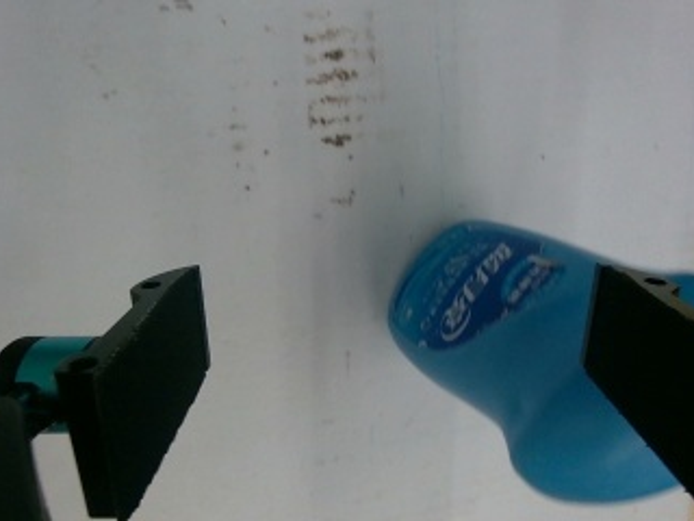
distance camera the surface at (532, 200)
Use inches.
11.6in

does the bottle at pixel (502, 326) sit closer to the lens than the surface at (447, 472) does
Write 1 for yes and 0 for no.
1

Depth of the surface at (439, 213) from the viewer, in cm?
28.3cm

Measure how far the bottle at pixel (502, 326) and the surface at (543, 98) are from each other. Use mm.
170mm

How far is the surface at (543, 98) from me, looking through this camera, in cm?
28.5cm

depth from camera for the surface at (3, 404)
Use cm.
6.1cm

